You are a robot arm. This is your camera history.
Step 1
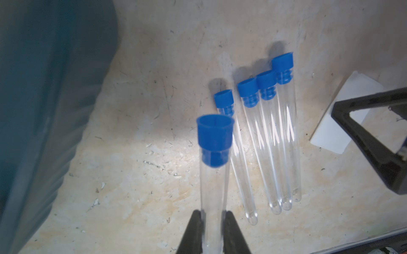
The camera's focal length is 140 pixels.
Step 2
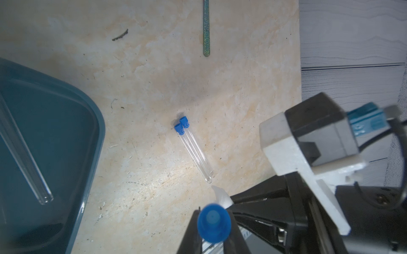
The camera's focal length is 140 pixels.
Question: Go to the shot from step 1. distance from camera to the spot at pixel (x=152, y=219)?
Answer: 6.3 inches

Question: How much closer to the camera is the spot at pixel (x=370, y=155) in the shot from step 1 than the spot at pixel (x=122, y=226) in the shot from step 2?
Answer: 6.6 inches

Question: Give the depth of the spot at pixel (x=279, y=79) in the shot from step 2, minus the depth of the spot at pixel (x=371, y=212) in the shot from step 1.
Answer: 8.3 inches

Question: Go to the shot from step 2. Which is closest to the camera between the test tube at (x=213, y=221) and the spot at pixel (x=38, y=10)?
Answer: The test tube at (x=213, y=221)

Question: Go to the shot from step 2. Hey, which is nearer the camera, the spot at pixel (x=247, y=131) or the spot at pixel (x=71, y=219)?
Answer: The spot at pixel (x=71, y=219)

